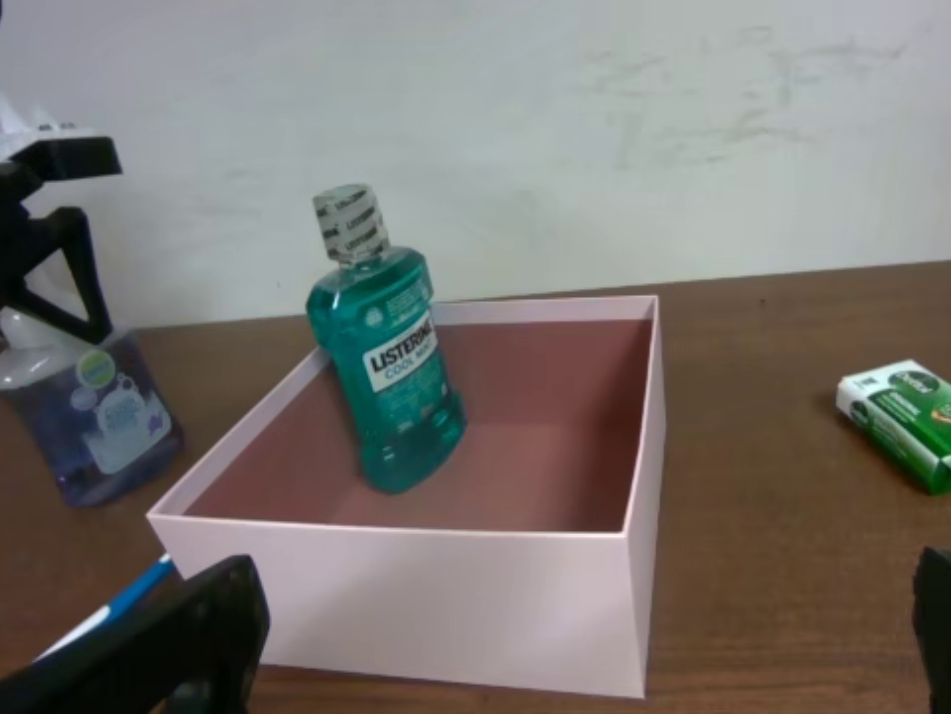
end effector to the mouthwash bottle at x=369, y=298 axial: 25 cm
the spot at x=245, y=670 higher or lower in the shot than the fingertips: lower
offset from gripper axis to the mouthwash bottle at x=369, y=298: 11 cm to the left, 4 cm down
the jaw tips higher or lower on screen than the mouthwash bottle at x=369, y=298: lower
